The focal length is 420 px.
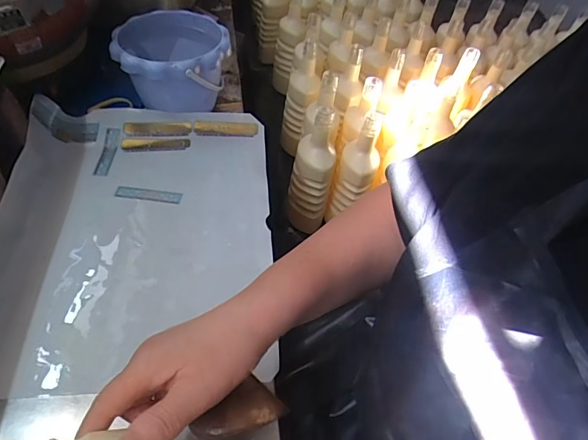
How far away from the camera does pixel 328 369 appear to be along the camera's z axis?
0.38 meters

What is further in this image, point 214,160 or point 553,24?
point 553,24

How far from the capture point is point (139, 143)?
582 millimetres

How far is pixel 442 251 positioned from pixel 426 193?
0.08 m

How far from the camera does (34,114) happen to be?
0.54m

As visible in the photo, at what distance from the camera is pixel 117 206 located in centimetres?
50.9

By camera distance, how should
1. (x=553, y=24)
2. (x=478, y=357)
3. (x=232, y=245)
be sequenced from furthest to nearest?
(x=553, y=24) → (x=232, y=245) → (x=478, y=357)

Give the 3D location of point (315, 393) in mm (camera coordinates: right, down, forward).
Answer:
(20, 161, 386)

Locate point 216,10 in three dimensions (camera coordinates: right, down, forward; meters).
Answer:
(-0.156, -0.426, 0.845)

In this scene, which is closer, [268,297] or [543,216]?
[543,216]

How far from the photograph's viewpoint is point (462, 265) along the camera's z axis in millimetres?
257

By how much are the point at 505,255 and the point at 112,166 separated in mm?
493

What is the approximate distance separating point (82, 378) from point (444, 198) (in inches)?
13.92

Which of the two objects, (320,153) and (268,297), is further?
(320,153)

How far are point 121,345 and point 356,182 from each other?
452 millimetres

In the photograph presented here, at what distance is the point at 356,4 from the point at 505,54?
1.605 ft

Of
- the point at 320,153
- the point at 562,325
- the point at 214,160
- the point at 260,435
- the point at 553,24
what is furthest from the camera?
the point at 553,24

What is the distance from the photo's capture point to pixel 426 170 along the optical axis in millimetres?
352

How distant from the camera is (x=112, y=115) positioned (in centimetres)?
58.4

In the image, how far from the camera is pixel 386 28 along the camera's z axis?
3.029 ft

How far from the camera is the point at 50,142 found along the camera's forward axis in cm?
54.0

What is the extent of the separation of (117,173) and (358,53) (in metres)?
0.51

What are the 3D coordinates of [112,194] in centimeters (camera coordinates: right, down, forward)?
(-22.8, -3.2, 52.4)
